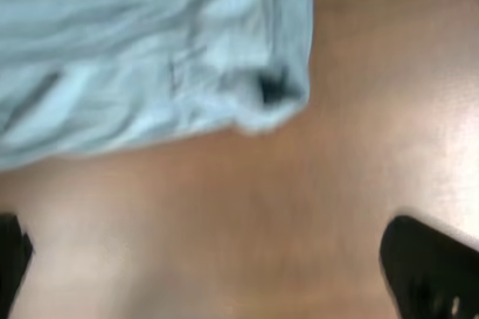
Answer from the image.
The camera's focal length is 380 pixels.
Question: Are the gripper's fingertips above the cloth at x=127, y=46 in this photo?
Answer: no

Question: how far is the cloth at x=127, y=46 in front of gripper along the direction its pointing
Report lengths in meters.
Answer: 0.214 meters

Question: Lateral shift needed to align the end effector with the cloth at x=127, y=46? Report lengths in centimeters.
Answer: left 5.8 centimeters

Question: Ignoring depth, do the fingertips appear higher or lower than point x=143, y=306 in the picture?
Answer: higher

